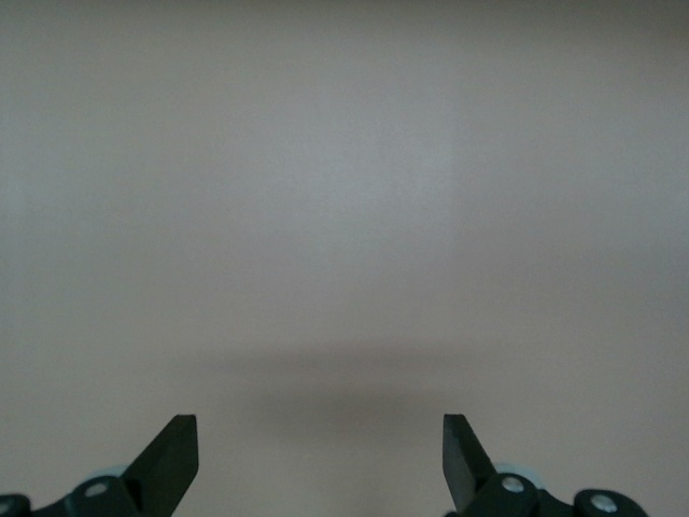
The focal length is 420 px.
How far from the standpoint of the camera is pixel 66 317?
602 millimetres

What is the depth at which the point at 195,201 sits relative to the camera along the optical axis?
593 millimetres

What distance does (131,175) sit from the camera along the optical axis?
59.2 cm

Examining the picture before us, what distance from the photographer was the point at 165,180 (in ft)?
1.942

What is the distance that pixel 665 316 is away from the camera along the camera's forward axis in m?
0.598

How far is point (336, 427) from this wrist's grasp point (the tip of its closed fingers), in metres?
0.477

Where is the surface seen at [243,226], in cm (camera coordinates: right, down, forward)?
(-14.8, -5.2, 59.5)

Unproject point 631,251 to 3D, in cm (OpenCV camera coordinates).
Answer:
(40.7, -1.7, 59.3)

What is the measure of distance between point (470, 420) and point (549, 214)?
0.318 m

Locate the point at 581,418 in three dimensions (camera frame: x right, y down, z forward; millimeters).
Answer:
(342, 227, 605)

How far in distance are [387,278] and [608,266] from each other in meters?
0.319

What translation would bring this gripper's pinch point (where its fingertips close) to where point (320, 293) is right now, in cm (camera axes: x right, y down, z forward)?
(-2.9, -1.9, 43.5)

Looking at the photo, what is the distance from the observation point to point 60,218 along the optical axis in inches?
23.44

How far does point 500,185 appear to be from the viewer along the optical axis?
0.590 m

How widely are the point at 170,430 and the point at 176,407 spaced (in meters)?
0.527

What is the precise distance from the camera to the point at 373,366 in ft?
1.979

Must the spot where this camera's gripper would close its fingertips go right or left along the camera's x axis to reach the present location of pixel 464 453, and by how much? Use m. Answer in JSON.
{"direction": "right", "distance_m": 0.044}

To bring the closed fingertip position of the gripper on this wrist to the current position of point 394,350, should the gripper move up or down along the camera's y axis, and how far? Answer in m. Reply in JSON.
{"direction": "down", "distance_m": 0.064}

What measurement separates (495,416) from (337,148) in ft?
1.474

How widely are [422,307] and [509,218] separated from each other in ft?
0.582

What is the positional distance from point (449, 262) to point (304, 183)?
235 millimetres

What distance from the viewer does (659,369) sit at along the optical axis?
1.972 ft
